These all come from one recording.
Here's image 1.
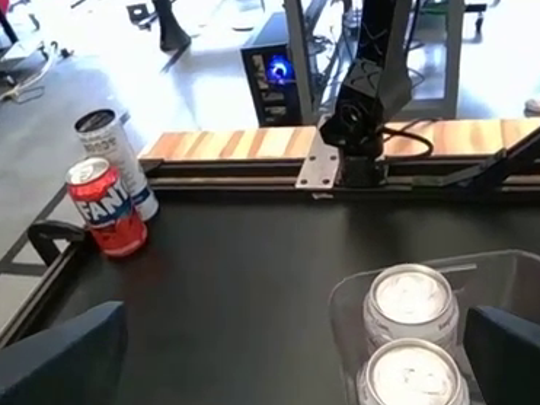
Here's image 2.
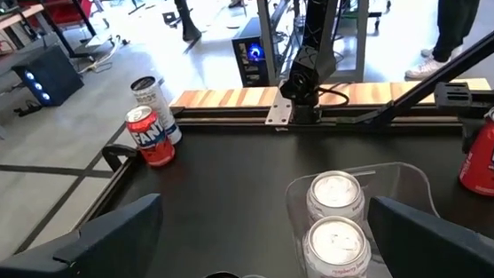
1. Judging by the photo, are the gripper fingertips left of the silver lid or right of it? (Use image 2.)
Left.
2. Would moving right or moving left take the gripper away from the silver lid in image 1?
Left.
